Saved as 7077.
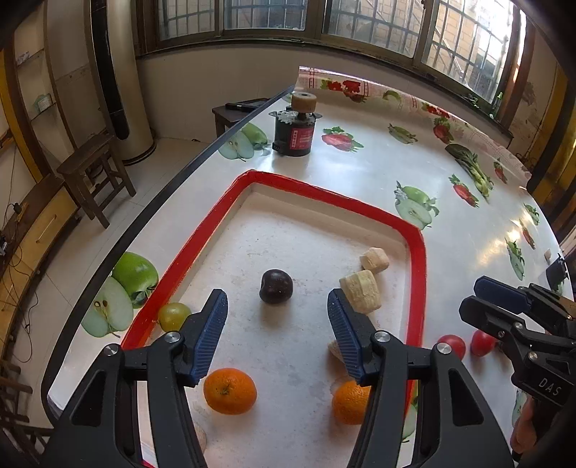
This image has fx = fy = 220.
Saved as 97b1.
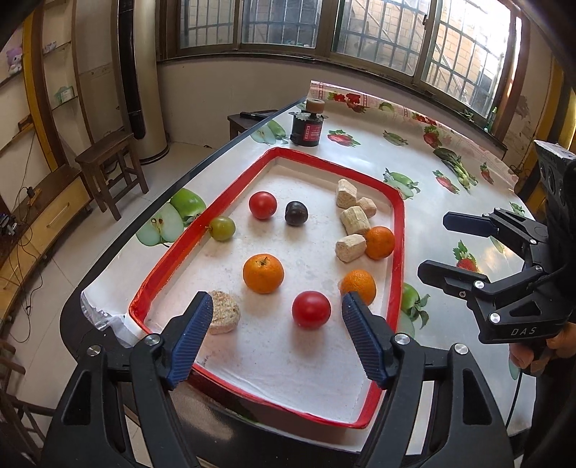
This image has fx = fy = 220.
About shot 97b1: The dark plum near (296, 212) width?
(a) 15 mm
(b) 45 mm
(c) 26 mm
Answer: c
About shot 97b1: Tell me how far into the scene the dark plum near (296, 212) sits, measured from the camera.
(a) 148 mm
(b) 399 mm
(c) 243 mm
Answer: c
